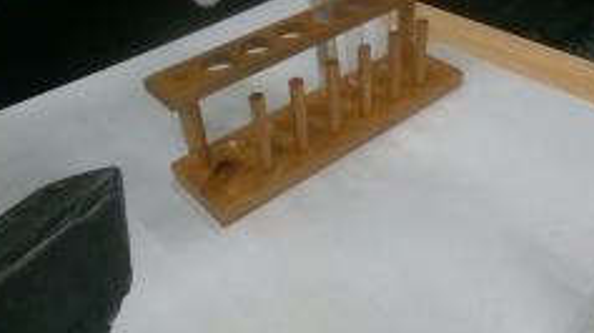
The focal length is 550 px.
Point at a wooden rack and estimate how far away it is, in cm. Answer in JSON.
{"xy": [236, 171], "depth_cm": 37.1}
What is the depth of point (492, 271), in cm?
31.3
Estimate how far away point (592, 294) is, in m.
0.30
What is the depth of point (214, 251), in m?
0.34
